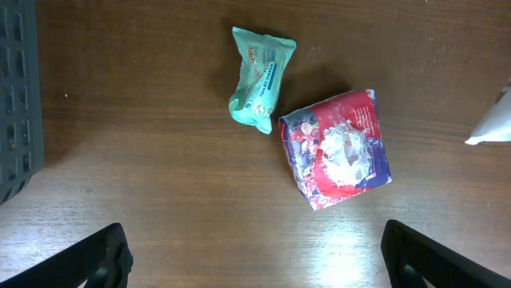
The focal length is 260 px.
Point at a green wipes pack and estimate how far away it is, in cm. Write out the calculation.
Location: (265, 50)
Endpoints: (244, 123), (264, 35)
Size in the image = sqrt((264 - 244)^2 + (123 - 35)^2) = 90 px
Actual size ≈ 11.2 cm
Depth = focal length * actual size / size in the image = 260 * 11.2 / 90 = 32.4 cm
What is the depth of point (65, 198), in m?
0.351
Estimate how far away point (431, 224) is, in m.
0.435
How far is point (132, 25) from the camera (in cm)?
32.5
